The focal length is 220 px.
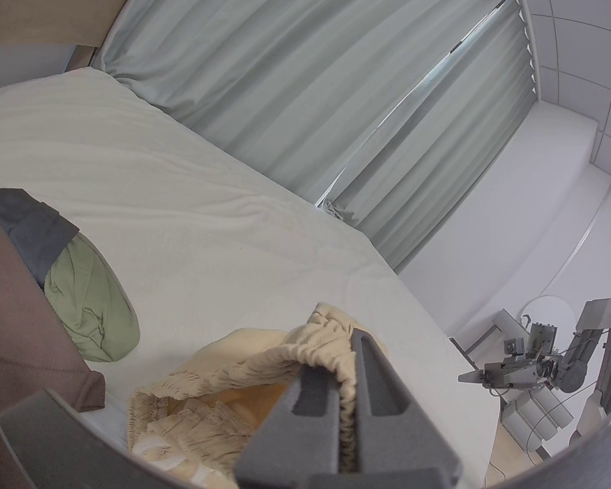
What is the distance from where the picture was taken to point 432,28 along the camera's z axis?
77.3 centimetres

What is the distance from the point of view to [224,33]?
2.195 feet

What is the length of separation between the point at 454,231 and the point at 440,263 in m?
0.36

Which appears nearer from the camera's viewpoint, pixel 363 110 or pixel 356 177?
pixel 363 110

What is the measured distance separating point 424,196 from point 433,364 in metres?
1.41

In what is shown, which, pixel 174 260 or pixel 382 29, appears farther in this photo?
pixel 382 29

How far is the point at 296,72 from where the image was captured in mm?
859

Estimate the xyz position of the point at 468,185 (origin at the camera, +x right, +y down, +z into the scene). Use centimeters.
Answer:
(163.2, -57.3, 175.8)

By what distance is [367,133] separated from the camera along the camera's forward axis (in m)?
1.17

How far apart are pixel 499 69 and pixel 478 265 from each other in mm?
1832

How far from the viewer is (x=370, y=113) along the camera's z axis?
42.79 inches

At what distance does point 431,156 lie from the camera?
1.42 metres

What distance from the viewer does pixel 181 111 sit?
827 mm

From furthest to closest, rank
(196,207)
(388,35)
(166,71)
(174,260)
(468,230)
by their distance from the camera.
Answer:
(468,230), (388,35), (166,71), (196,207), (174,260)

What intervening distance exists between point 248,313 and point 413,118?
1.46 meters

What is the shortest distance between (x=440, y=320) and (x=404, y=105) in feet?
6.56

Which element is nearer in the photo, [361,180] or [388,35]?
[388,35]

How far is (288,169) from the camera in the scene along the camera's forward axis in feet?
3.97

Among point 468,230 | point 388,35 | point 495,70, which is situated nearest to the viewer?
point 388,35

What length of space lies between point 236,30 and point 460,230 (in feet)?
7.80

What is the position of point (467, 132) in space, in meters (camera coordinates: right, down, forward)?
(1.342, -0.926, 1.361)

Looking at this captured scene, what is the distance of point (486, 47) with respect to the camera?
843 mm

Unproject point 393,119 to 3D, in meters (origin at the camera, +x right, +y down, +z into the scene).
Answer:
(0.530, -0.776, 1.150)
